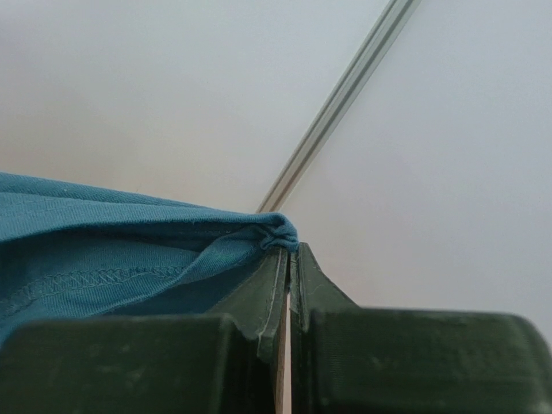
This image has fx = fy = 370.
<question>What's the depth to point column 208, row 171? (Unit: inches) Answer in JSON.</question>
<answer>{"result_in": 28.6}</answer>
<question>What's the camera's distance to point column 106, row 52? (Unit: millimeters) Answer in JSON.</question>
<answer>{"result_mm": 548}</answer>
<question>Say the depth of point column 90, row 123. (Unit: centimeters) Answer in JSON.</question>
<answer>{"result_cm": 61.7}</answer>
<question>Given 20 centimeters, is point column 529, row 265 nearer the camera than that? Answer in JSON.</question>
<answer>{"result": false}</answer>
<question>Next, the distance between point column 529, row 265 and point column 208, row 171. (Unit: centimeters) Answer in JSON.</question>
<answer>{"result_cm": 55.0}</answer>
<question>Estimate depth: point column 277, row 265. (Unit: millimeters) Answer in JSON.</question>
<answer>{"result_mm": 113}</answer>
